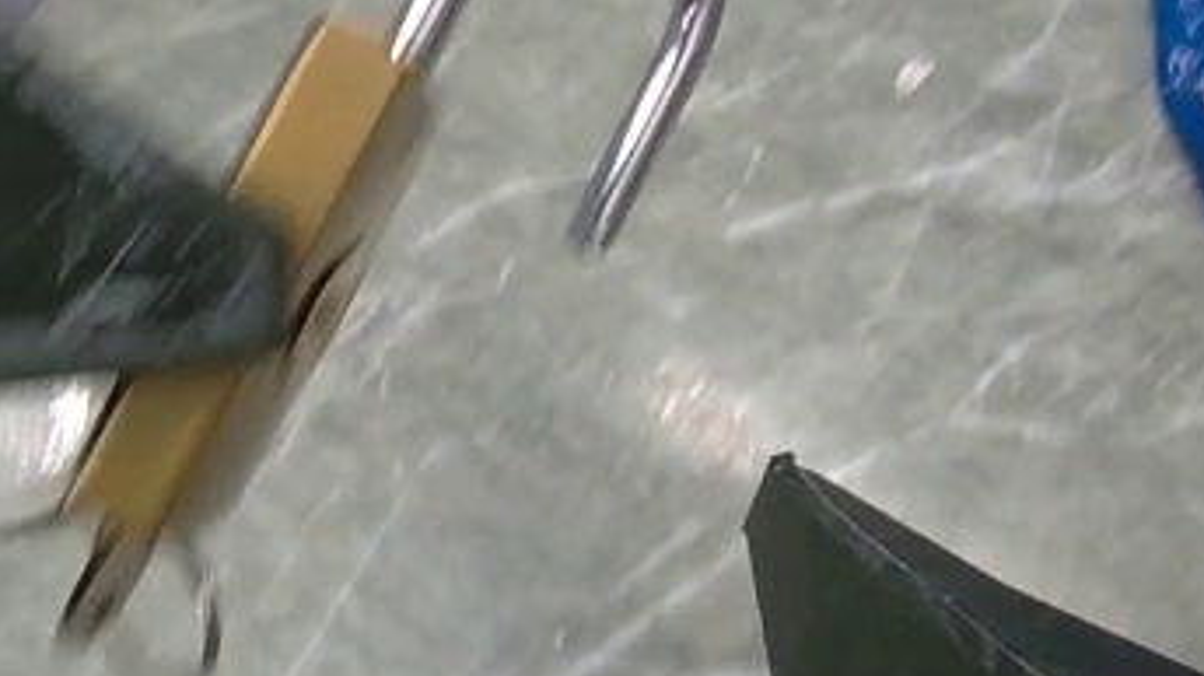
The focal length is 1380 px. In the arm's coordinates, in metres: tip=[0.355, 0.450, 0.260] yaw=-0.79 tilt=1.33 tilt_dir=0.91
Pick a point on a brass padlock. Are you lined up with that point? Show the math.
Brass padlock: at (180, 443)
Where the gripper would land if it went straight down: (361, 492)
Error right in the image ≈ 0.000 m
Error up in the image ≈ -0.004 m
Image right, in the arm's axes = (cos(yaw), sin(yaw)) = (cos(-0.79), sin(-0.79)) = (0.704, -0.710)
Image up, in the arm's axes = (-sin(yaw), cos(yaw)) = (0.710, 0.704)
Move = error right * image right + error up * image up = 0.000 * (0.704, -0.710) + (-0.004) * (0.710, 0.704) = (-0.003, -0.003) m
Target = tip + move = (0.355, 0.450) + (-0.003, -0.003) = (0.352, 0.447) m
Length of the move = sqrt((-0.003)^2 + (-0.003)^2) = 0.004 m
Lined up (within 0.02 m)? 0.004 < 0.02, so yes
